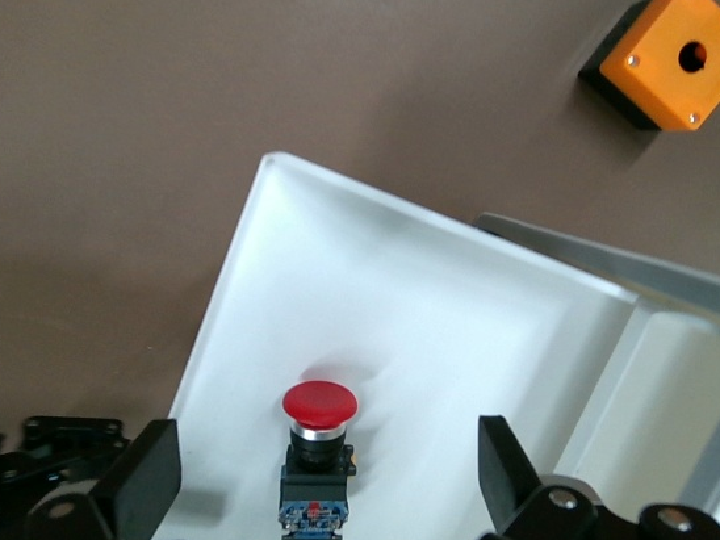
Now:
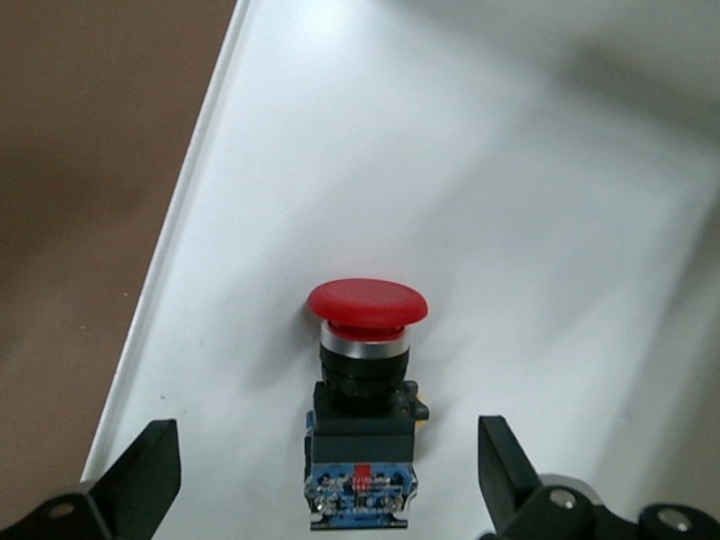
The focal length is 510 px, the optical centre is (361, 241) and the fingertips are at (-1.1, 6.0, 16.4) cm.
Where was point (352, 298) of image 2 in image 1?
[310, 404]
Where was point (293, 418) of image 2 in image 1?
[272, 467]
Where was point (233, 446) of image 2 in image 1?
[232, 484]
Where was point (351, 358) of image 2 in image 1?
[308, 440]
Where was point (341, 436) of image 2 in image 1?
[301, 485]
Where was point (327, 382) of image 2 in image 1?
[294, 450]
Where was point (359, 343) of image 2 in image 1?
[313, 431]
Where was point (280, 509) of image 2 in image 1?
[263, 524]
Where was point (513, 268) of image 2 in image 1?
[418, 375]
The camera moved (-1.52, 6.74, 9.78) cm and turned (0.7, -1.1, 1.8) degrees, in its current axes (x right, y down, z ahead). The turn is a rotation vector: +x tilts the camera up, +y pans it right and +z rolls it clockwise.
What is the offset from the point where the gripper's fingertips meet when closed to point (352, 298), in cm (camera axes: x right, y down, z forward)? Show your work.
Same point in image 1: (310, 404)
Lens distortion: small
Corrected for the turn = (310, 404) rotated by (-0.7, 1.1, -1.8) degrees = (325, 412)
Shift in y = 412 − 298 = 114 px
Pixels from centre = 412 − 241 = 171 px
Depth = (focal length × move down − pixels from centre × move ahead) / shift = (510 × 6.74 − 171 × 9.78) / 114 = (3437.4 − 1672.38) / 114 = 1765.02 / 114 = 15.5 cm
Right of the camera = (x − centre x) × depth / focal length = (352 − 361) × 15.5 / 510 = -0.3 cm
Down from the camera = (y − centre y) × depth / focal length = (298 − 241) × 15.5 / 510 = 1.7 cm
From the fingertips = (right, down, depth) − fingertips = (-0.3, 1.7, 15.5) − (-1.1, 6.0, 16.4) = (0.8, -4.3, -0.9) cm
Is that point where the fingertips would close? no
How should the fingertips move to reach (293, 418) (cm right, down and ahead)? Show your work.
Same point in image 1: (272, 467)
Lens distortion: small
Corrected for the turn = (272, 467) rotated by (-0.7, 1.1, -1.8) degrees = (289, 476)
Shift in y = 476 − 418 = 58 px
Pixels from centre = 476 − 241 = 235 px
Depth = (focal length × move down − pixels from centre × move ahead) / shift = (510 × 6.74 − 235 × 9.78) / 58 = (3437.4 − 2298.3) / 58 = 1139.1 / 58 = 19.6 cm
Right of the camera = (x − centre x) × depth / focal length = (293 − 361) × 19.6 / 510 = -2.6 cm
Down from the camera = (y − centre y) × depth / focal length = (418 − 241) × 19.6 / 510 = 6.8 cm
From the fingertips = (right, down, depth) − fingertips = (-2.6, 6.8, 19.6) − (-1.1, 6.0, 16.4) = (-1.5, 0.8, 3.2) cm
Is that point where the fingertips would close? no
